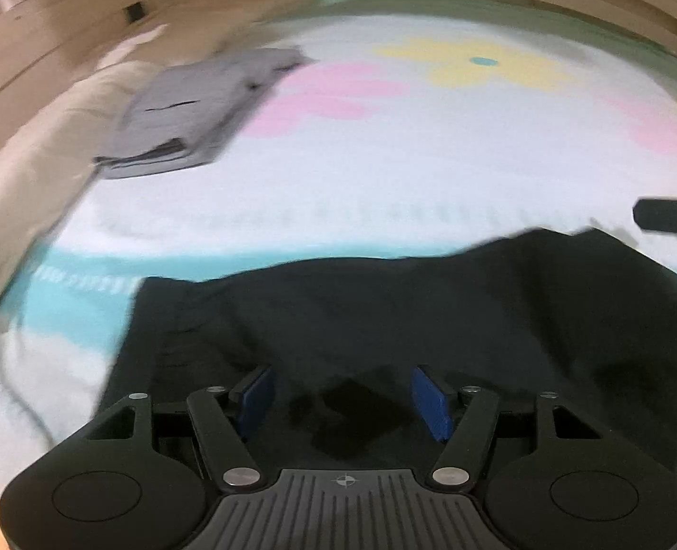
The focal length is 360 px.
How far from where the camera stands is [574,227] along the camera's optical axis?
0.258m

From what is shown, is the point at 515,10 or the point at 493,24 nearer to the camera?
the point at 493,24

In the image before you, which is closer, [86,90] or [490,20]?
[86,90]

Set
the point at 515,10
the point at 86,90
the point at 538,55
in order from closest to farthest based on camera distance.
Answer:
1. the point at 86,90
2. the point at 538,55
3. the point at 515,10

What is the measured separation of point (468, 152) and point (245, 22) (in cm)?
70.6

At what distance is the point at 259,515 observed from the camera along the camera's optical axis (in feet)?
0.161

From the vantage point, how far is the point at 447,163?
316mm

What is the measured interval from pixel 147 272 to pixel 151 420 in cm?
22.6

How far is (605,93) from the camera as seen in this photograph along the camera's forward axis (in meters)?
0.420

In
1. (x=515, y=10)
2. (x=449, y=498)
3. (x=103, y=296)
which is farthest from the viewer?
(x=515, y=10)

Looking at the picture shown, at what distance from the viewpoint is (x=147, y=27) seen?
24.37 inches

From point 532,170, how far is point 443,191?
107 millimetres

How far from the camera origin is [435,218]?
27.5cm

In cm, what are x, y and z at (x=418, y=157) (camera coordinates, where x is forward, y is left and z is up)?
(32.4, -7.7, 11.5)

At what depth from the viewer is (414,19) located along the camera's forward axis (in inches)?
25.26

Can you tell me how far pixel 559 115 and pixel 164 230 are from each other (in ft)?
1.605

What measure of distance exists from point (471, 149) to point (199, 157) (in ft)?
0.938

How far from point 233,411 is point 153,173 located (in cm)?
35.6

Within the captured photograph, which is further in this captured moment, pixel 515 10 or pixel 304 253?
pixel 515 10

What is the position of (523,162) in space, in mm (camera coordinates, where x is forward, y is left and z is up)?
(311, -186, 116)

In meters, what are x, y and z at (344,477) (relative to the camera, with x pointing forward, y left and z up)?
(0.060, -0.001, -0.039)

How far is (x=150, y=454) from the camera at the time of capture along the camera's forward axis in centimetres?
6.1

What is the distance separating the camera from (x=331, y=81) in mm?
448
